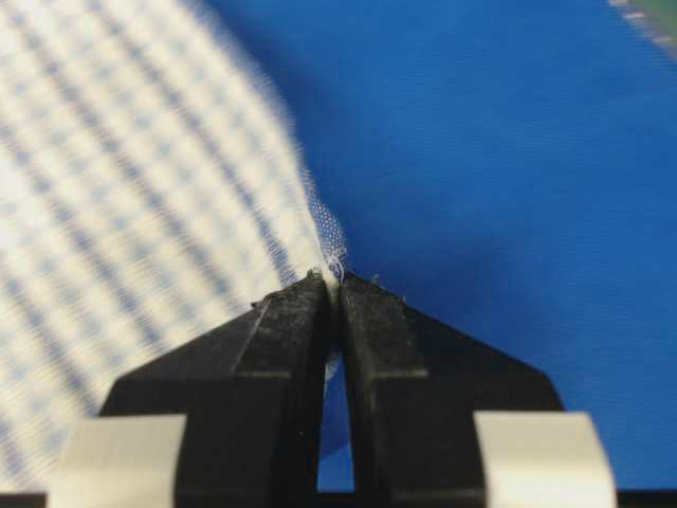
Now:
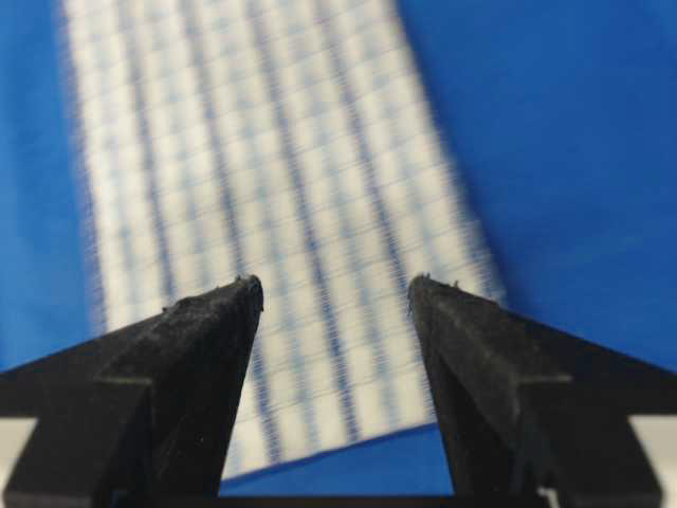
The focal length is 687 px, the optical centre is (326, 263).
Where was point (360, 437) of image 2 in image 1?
out of view
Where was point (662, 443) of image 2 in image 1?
on the gripper
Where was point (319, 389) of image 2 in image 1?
out of view
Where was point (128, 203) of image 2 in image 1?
out of view
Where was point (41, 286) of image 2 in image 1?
out of view
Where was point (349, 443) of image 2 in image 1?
out of view
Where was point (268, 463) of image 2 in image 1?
out of view
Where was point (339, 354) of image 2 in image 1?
out of view
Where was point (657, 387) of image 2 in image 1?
on the gripper
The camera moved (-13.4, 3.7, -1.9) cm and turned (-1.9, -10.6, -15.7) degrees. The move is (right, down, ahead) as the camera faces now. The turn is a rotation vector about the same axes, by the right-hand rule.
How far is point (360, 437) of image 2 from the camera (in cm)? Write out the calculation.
In image 1: out of view, so can't triangulate
Depth ≈ 23.7 cm
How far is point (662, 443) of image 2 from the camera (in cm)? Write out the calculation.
In image 1: it moves with the camera, so can't triangulate
Depth ≈ 7.6 cm
